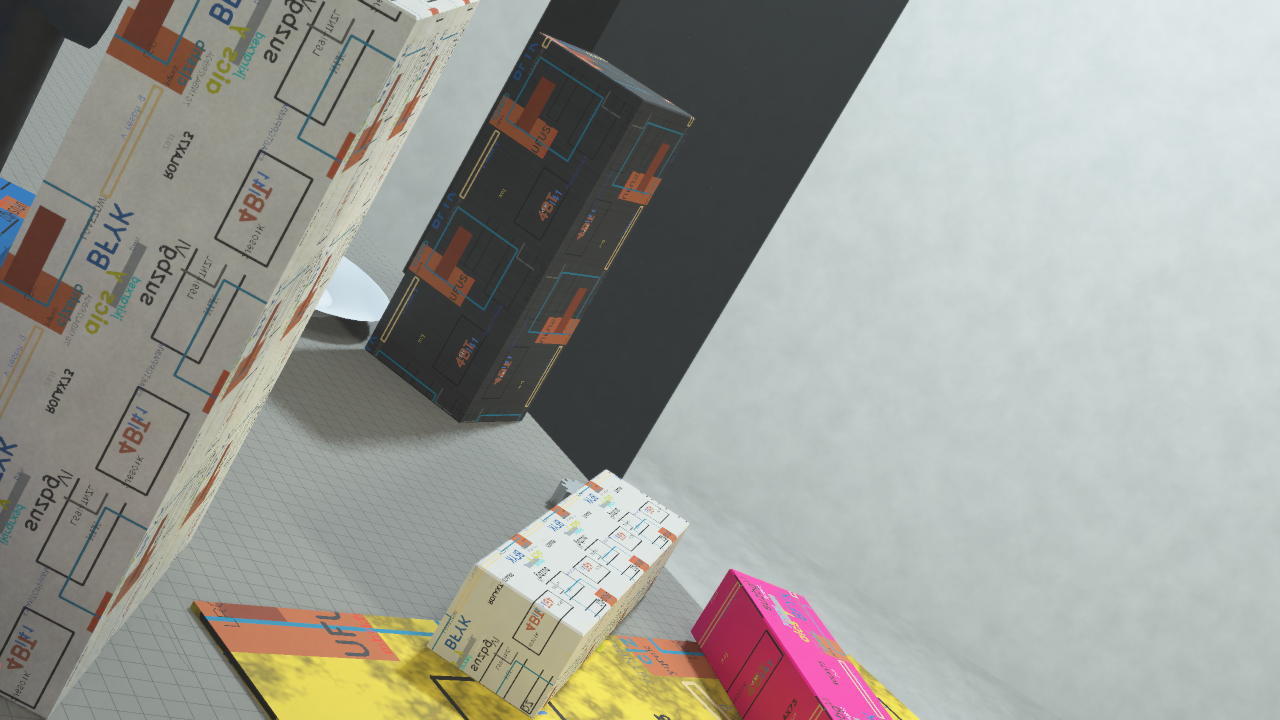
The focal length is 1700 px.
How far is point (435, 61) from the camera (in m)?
0.53
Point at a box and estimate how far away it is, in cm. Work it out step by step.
Location: (528, 233)
Edges: (429, 399), (620, 70)
Span in the image = sqrt((620 - 429)**2 + (399 - 70)**2) = 380 px
Actual span ~ 20.1 cm
Distance from the camera = focal length * actual span / span in the image = 1700 * 20.1 / 380 = 89.9 cm
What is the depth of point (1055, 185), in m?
3.13
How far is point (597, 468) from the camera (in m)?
2.26
